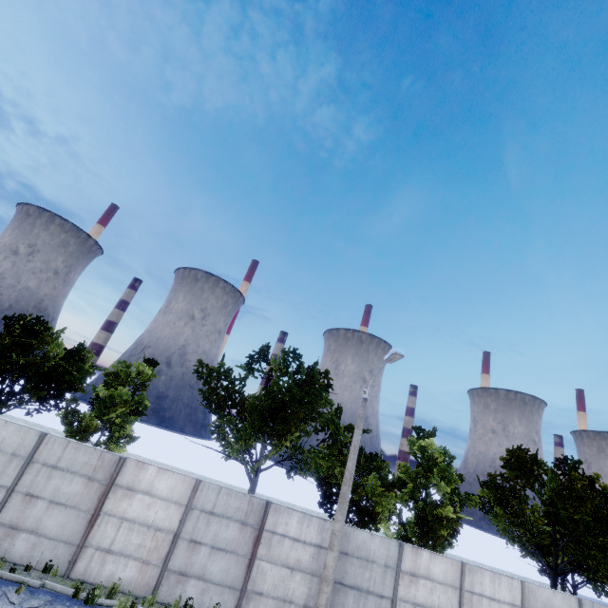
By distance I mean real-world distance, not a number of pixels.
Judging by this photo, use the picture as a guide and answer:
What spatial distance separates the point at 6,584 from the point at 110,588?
2835 mm

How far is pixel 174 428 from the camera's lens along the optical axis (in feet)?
241

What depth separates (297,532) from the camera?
38.9 ft

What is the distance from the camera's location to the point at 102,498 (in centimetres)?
1078

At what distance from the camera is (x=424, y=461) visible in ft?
57.6

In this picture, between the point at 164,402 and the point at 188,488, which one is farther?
the point at 164,402

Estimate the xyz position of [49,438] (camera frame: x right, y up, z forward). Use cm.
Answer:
(-923, -488, 1105)

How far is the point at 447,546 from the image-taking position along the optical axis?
13828 millimetres

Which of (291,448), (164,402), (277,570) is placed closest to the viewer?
(277,570)

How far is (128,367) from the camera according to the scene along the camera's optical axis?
17047mm

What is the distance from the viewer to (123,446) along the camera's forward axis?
612 inches

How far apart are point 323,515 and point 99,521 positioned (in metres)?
30.0

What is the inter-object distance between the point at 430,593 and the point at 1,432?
17.4m

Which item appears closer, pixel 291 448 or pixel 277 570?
pixel 277 570

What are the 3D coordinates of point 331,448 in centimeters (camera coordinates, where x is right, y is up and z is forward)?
(138, -738, 1549)

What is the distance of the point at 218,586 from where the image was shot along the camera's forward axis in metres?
10.8

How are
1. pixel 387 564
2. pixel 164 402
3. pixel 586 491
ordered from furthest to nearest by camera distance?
1. pixel 164 402
2. pixel 586 491
3. pixel 387 564

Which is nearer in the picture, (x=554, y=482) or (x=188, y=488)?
(x=188, y=488)

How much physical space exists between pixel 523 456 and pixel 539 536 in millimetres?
5015

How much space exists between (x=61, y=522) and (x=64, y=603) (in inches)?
93.5

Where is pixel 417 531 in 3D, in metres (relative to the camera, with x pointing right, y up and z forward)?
(5.36, -10.74, 14.35)

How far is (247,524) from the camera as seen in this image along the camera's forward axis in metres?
11.6

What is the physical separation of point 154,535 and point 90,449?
385 cm
